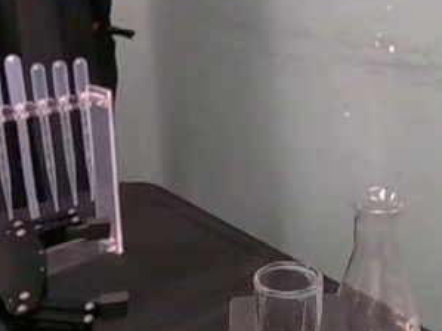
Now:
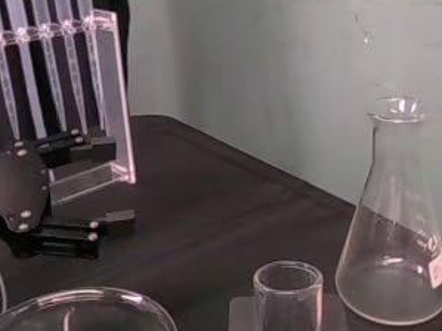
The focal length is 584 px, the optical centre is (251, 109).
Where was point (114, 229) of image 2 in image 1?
[109, 311]
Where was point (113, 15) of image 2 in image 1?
[108, 92]
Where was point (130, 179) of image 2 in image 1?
[118, 249]
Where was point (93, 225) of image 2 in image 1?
[89, 306]
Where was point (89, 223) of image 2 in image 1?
[85, 305]
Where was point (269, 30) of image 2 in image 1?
[254, 99]
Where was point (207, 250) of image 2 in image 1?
[193, 326]
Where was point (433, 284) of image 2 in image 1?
out of view
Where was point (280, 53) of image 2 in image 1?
[264, 122]
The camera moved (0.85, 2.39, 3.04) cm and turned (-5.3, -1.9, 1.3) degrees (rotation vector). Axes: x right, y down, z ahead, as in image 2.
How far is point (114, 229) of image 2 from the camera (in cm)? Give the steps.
Match in image 1: (109, 311)
Lens distortion: small
Without the rotation = (109, 311) rotated by (5.3, 1.9, -1.3) degrees = (137, 254)
Disparity in y = 254 - 229 = 25 px
Pixels from centre = 254 - 109 = 145 px
Depth = (focal length * move down - pixels from centre * move ahead) / disparity = (584 * 2.39 - 145 * 3.04) / 25 = (1395.76 - 440.8) / 25 = 954.96 / 25 = 38.2 cm
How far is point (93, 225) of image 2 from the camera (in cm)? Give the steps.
Match in image 1: (89, 306)
Lens distortion: small
Without the rotation = (89, 306) rotated by (5.3, 1.9, -1.3) degrees = (117, 249)
Disparity in x = 117 - 93 = 24 px
Pixels from centre = 117 - 251 = -134 px
Depth = (focal length * move right - pixels from centre * move ahead) / disparity = (584 * 0.85 - (-134) * 3.04) / 24 = (496.4 - (-407.36)) / 24 = 903.76 / 24 = 37.7 cm
